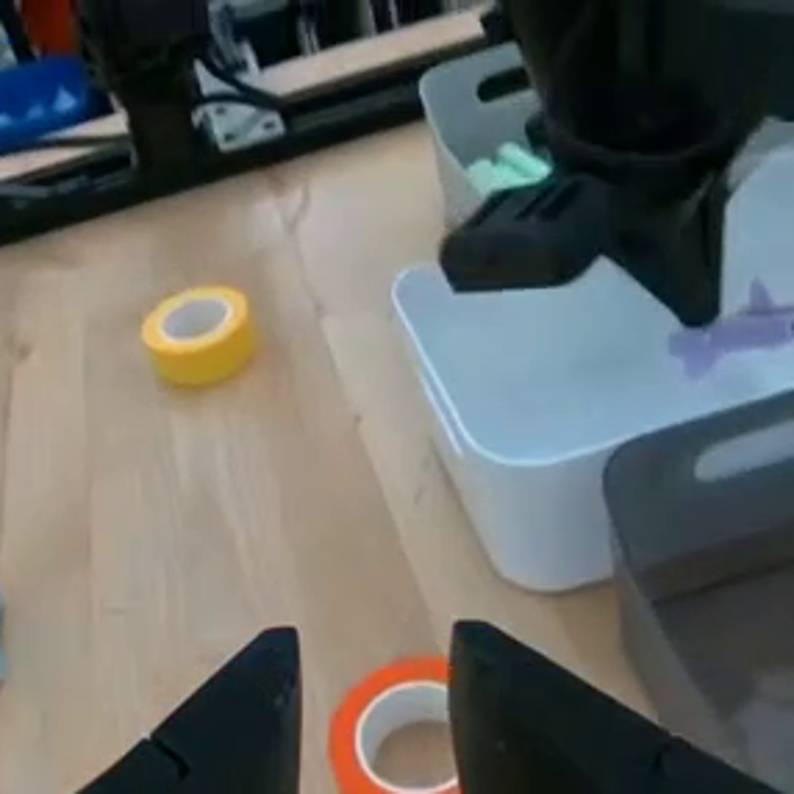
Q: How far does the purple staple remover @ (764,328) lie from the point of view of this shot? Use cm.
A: 41.1 cm
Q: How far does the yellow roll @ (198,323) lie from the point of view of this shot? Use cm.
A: 51.0 cm
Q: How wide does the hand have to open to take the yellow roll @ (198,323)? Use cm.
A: 5.9 cm
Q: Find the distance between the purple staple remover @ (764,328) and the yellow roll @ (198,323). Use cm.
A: 28.9 cm
